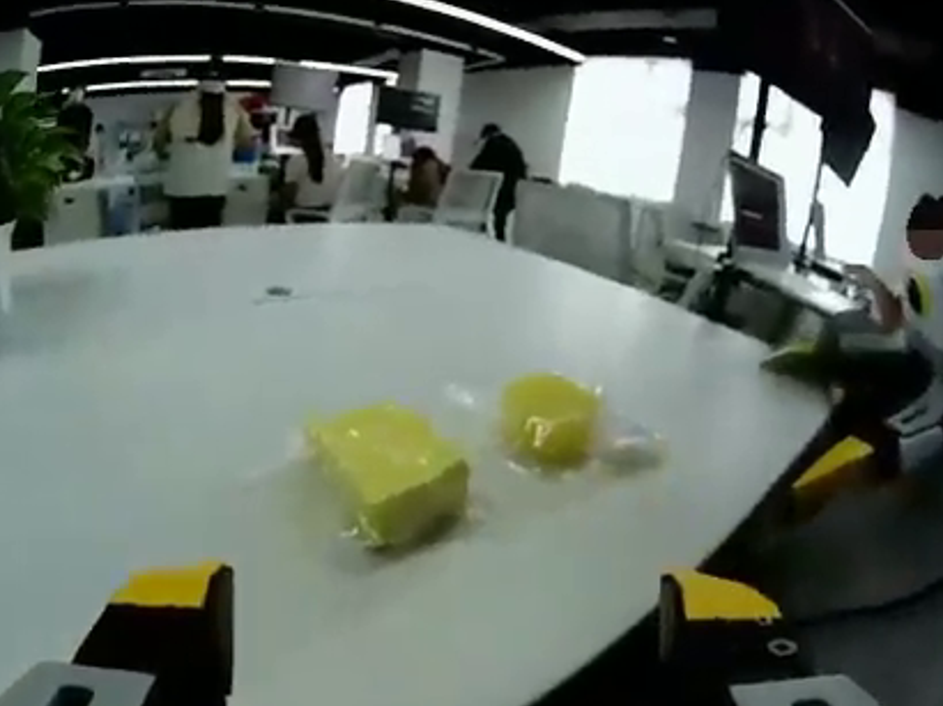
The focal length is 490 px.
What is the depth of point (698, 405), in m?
0.481
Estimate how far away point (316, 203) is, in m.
2.773
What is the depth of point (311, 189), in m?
2.752
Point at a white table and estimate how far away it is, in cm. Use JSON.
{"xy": [33, 438], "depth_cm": 27.2}
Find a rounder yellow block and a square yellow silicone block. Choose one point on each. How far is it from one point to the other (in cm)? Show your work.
Rounder yellow block: at (550, 417), depth ≈ 35.0 cm
Square yellow silicone block: at (389, 472), depth ≈ 26.1 cm
Offset in the image plane ≈ 10.9 cm
Depth offset = 35.0 − 26.1 = 8.9 cm
Total distance = √(offset in the image plane² + depth offset²) = √(10.9² + 8.9²) = 14.1 cm
